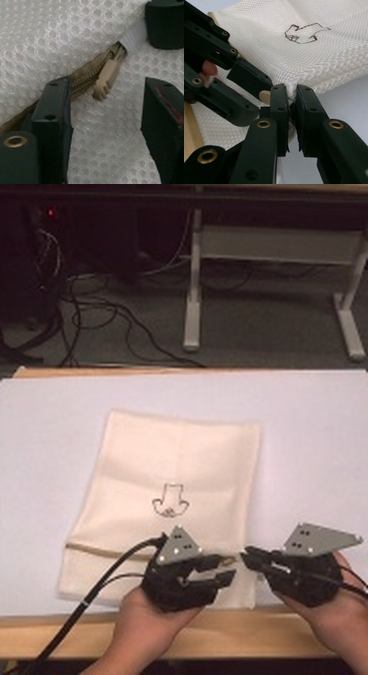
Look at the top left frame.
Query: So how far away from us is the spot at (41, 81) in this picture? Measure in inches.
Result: 4.0in
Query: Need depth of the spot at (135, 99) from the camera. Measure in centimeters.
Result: 11.8cm
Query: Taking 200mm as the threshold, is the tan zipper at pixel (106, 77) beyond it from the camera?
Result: no
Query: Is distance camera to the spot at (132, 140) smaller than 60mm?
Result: no
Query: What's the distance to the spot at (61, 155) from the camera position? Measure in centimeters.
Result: 6.8cm
